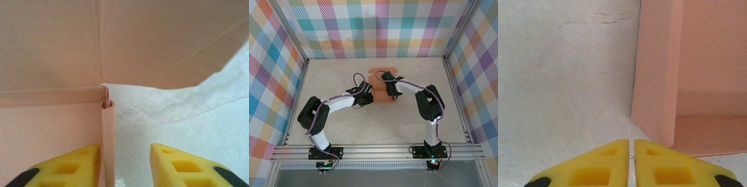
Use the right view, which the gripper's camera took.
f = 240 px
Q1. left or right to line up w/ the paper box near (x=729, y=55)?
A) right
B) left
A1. A) right

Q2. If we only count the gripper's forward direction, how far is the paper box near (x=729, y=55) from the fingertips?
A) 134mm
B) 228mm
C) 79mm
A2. C) 79mm

